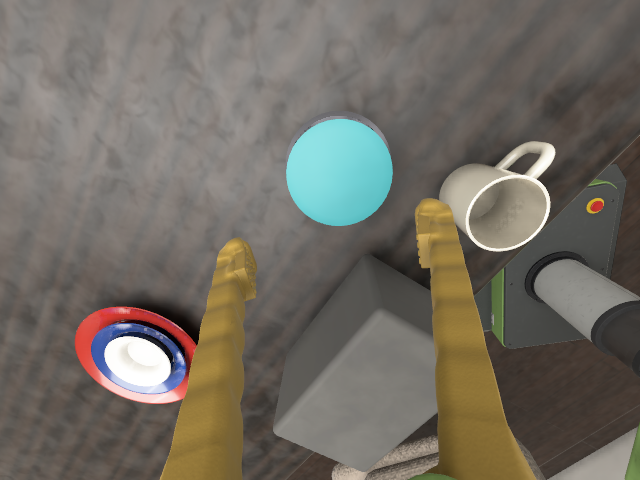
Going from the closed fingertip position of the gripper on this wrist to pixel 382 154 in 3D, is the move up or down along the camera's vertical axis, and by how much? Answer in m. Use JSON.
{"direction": "up", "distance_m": 0.083}

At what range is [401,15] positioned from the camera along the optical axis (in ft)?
0.93

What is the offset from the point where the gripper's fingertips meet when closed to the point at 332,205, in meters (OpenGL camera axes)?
(0.006, 0.035, -0.135)

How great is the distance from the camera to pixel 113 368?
1.463 ft

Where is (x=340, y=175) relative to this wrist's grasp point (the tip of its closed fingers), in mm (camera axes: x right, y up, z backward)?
(14, 65, -122)

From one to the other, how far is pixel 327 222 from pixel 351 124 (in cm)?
10.3

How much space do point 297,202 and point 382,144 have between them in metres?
0.10

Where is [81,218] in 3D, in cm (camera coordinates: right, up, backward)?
(-31.7, 2.9, -38.4)

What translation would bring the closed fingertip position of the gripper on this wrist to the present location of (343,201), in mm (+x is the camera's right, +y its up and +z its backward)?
(18, 39, -133)

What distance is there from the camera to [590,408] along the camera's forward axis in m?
1.53

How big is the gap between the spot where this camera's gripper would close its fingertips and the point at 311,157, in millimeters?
143

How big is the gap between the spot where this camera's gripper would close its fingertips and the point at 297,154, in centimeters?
14.7

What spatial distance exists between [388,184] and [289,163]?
10.5 cm

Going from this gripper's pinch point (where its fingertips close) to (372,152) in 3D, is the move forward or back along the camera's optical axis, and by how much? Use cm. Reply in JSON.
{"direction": "forward", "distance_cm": 11.2}

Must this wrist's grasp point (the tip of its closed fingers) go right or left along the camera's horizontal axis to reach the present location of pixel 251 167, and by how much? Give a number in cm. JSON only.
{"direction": "left", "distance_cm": 9.0}

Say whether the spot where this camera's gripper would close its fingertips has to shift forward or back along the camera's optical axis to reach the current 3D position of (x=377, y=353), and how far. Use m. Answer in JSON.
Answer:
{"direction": "forward", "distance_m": 0.115}

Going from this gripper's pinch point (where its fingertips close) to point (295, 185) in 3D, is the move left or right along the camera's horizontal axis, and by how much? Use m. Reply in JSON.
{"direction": "left", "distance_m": 0.033}

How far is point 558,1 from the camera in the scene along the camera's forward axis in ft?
0.90

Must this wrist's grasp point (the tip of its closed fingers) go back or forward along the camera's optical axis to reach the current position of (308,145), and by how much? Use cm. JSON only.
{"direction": "forward", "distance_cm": 11.2}

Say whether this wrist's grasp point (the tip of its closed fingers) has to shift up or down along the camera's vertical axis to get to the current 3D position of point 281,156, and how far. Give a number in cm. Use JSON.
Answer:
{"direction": "up", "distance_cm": 9.7}
